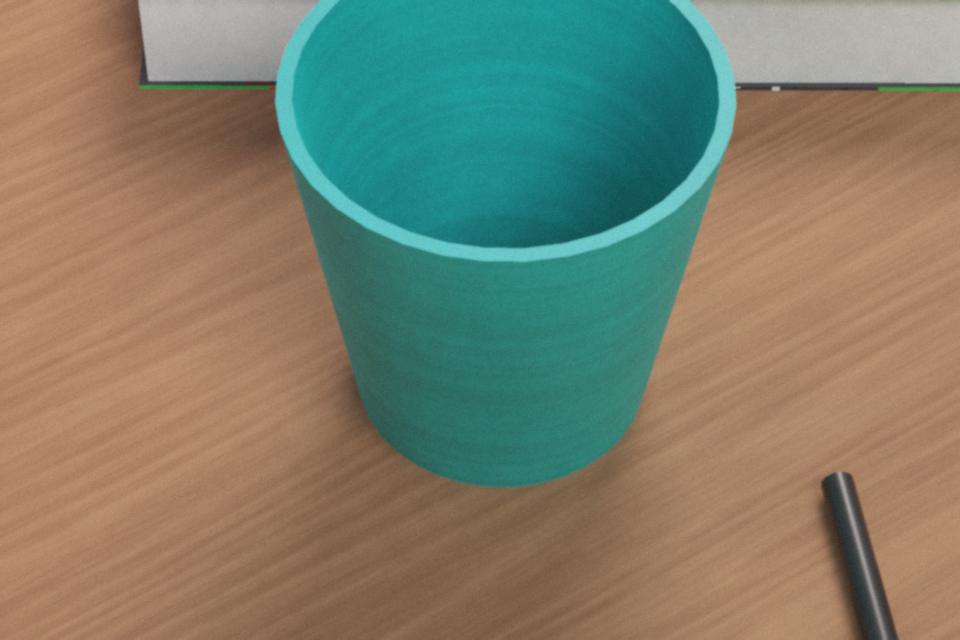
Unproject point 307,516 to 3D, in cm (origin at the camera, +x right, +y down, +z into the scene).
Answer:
(-3.4, 3.8, 54.2)

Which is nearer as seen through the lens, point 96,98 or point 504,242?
point 504,242

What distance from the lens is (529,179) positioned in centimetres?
56.4

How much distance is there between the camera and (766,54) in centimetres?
61.2

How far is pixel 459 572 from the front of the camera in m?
0.53

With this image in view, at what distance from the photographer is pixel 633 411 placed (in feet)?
1.81

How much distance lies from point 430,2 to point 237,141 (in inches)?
3.50

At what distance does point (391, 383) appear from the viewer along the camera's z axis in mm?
527

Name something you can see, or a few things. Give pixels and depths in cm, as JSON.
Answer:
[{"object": "cup", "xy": [504, 172], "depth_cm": 56.3}]

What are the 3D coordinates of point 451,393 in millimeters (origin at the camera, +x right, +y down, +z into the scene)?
(-5, 14, 517)

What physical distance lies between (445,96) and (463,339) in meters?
0.07

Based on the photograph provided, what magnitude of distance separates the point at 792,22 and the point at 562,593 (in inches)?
5.85

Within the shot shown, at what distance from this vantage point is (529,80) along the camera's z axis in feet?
1.80

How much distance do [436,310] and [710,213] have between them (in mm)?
118

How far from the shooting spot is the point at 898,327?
0.57 m

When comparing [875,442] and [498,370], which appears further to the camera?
[875,442]

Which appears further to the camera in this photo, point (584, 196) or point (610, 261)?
point (584, 196)

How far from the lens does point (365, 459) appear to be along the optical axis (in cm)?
55.1
